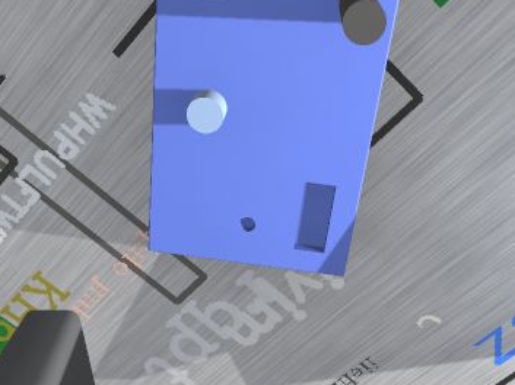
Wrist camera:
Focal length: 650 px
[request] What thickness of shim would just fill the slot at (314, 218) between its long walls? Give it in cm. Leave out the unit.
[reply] 1.2
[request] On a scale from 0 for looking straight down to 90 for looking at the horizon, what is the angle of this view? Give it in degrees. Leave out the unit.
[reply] 24
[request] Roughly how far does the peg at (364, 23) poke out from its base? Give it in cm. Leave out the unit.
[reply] 3.4
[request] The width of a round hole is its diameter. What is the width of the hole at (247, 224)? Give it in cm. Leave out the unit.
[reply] 0.6
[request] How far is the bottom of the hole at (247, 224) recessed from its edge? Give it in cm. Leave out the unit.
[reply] 0.3
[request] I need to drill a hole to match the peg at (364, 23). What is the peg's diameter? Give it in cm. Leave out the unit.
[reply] 1.2
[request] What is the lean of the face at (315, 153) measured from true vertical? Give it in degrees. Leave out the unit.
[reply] 90
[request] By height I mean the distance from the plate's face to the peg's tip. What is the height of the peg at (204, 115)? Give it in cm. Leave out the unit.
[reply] 1.0
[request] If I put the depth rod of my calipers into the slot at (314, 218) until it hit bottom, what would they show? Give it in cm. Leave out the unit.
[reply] 0.5
